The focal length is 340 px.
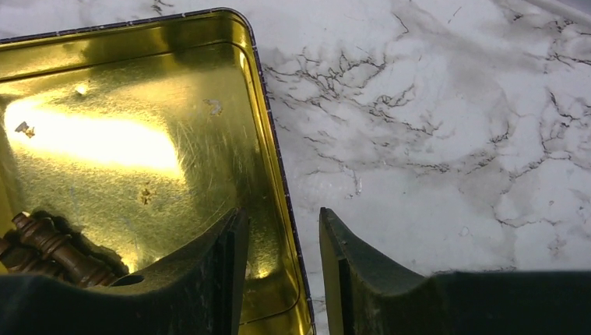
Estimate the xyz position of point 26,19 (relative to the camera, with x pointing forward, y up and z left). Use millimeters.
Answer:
(185, 82, 149)

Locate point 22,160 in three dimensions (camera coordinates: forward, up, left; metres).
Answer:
(0.185, 0.004, 0.151)

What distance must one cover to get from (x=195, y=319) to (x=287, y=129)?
152mm

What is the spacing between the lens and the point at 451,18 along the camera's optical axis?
0.745 ft

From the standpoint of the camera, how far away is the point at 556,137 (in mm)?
245

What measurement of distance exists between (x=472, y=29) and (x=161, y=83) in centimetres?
20.6

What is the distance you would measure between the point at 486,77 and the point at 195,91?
0.638 ft

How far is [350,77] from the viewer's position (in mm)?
217

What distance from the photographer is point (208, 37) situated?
186mm

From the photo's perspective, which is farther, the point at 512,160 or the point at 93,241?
the point at 512,160

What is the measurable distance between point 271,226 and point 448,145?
132mm

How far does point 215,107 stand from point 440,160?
153 millimetres

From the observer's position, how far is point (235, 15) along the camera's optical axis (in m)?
0.155

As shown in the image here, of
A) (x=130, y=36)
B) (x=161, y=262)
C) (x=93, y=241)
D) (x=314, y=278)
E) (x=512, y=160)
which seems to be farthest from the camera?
(x=512, y=160)

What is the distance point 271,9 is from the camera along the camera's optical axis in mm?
207

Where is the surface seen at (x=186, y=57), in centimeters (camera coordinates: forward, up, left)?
(19.5, 6.4, 6.3)

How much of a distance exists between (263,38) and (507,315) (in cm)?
20.3

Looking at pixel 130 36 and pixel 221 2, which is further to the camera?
pixel 221 2

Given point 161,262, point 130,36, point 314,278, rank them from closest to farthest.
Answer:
point 161,262, point 130,36, point 314,278

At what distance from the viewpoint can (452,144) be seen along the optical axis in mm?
232

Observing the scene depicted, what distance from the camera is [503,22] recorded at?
0.766ft

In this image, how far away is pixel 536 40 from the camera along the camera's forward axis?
239mm
